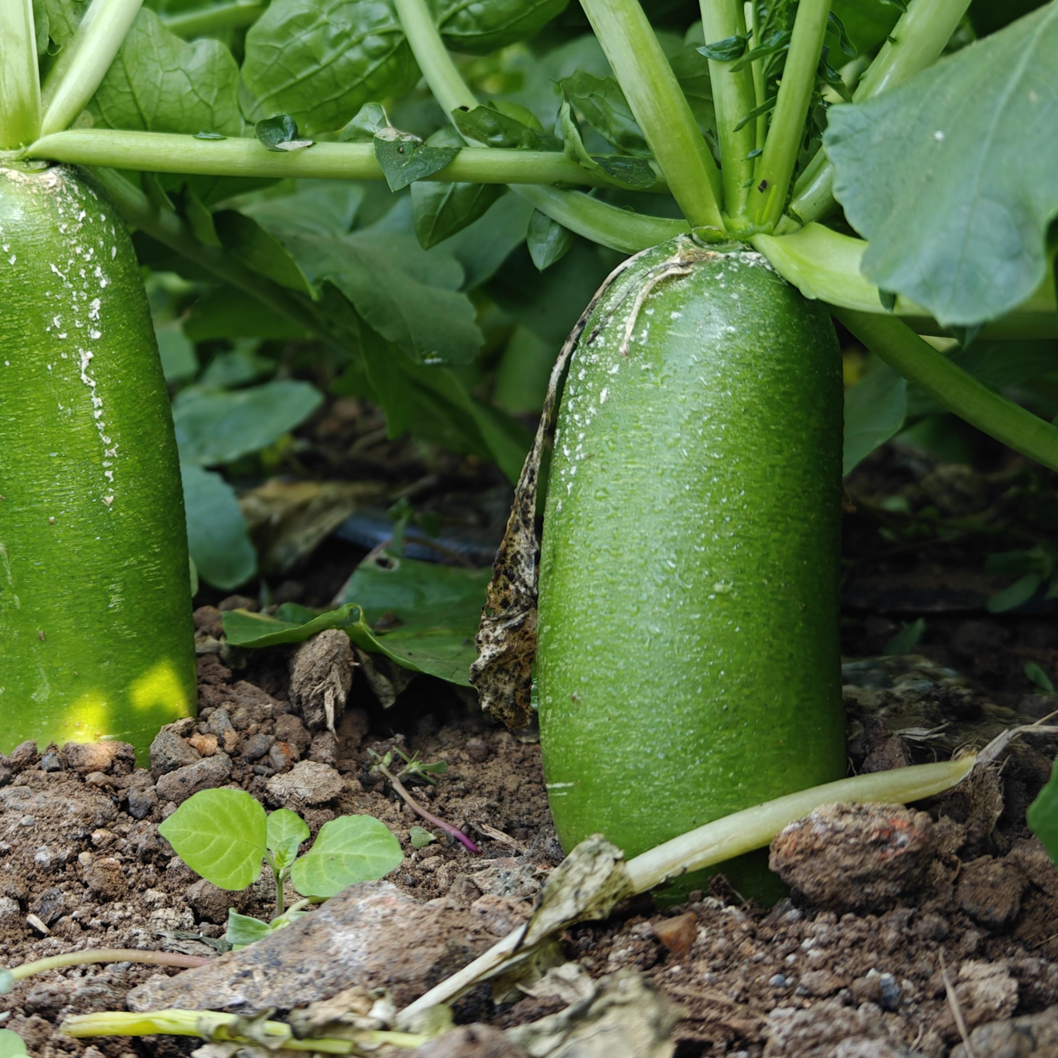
Q: Work out how far the thick green stem near column 295, row 163 is from the camera's viewpoint. I need it in cm. Use a full sentence.
A: Along the camera's viewing axis, the thick green stem near column 295, row 163 is 56.5 cm out.
Q: what is distance of the green radish near column 692, row 552 to the camera
I need it in cm. Use a full sentence.
A: The photo places the green radish near column 692, row 552 at a depth of 50.1 cm.
Q: Roughly how far is the stone in soil near column 337, row 954 from pixel column 960, row 166 in the actual scene in cm? Use a full sentence.
A: Taking depth into account, the stone in soil near column 337, row 954 and pixel column 960, row 166 are 22.2 cm apart.
